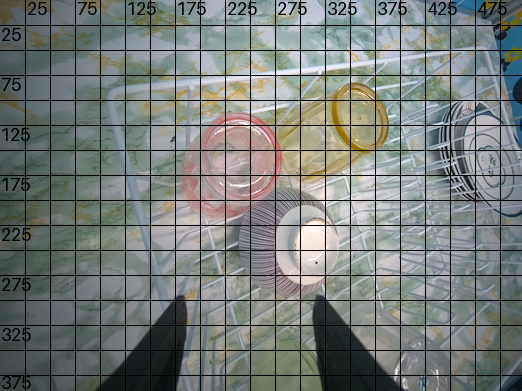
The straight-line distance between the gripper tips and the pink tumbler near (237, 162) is 87 mm.
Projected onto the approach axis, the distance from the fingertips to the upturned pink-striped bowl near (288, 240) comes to 96 mm.
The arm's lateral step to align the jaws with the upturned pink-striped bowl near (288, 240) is 38 mm to the right.
